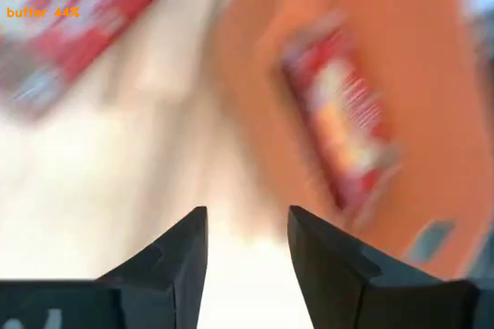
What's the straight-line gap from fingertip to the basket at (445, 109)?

~27.1 cm.

